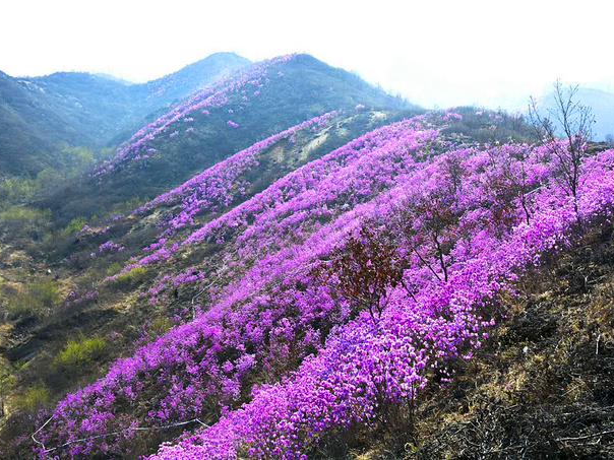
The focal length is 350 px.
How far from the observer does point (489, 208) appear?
42.2 ft

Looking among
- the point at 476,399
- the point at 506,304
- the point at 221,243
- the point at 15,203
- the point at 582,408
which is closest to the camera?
the point at 582,408

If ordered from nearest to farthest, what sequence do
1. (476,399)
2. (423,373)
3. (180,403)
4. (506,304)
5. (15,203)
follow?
(476,399) < (423,373) < (506,304) < (180,403) < (15,203)

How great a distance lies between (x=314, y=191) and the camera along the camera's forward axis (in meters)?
26.1

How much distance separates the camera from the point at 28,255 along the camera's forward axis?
2787 centimetres

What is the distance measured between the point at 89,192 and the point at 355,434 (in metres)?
42.0

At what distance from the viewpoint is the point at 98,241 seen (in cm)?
2983

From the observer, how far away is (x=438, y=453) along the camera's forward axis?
3764mm

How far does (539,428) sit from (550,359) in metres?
1.30

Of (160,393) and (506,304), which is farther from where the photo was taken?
(160,393)

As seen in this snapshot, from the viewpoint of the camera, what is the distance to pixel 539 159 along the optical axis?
1629 centimetres

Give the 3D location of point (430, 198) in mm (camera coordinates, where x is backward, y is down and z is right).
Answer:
(-16350, -1484, 5810)

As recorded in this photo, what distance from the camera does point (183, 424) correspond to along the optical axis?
9503 mm

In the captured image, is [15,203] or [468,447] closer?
[468,447]

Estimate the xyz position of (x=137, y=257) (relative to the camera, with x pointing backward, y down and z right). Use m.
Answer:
(-25.67, 1.98, -12.24)

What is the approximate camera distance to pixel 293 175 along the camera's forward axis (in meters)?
31.0

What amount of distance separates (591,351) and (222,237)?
2306 cm

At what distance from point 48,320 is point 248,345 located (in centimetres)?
1400

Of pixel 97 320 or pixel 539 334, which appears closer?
pixel 539 334

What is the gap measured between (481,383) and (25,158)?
199ft

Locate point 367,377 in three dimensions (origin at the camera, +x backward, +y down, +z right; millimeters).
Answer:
(-5128, 2160, 891)

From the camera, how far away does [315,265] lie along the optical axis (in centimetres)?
1364

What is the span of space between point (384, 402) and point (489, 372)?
156 centimetres
